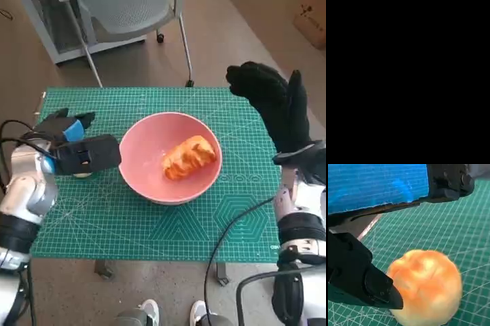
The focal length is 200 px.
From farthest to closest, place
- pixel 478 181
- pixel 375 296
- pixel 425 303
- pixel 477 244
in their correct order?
1. pixel 478 181
2. pixel 477 244
3. pixel 425 303
4. pixel 375 296

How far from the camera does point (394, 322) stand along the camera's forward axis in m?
0.205

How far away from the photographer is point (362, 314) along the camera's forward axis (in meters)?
0.223

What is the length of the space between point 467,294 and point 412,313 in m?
0.066

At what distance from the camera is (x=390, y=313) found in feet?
0.700

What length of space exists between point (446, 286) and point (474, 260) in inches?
2.92

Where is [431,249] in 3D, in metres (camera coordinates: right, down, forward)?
(0.030, 0.005, 0.257)

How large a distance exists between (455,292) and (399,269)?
2.14 inches

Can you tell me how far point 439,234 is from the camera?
27.2 cm

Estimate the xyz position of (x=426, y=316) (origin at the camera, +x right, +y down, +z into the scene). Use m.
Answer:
(0.015, 0.058, 0.165)

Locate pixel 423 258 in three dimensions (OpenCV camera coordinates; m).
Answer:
(0.013, 0.012, 0.183)

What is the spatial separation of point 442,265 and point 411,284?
32 millimetres

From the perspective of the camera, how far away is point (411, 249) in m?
0.268

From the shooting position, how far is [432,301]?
6.38 inches

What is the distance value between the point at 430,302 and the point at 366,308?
95 millimetres

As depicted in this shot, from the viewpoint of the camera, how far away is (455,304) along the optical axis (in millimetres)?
172

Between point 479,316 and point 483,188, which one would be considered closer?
point 479,316

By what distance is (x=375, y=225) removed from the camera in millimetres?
330

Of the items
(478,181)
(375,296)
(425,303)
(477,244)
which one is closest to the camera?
(375,296)

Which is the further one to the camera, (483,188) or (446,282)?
(483,188)

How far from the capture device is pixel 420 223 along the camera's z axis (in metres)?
0.299

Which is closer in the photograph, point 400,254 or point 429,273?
point 429,273
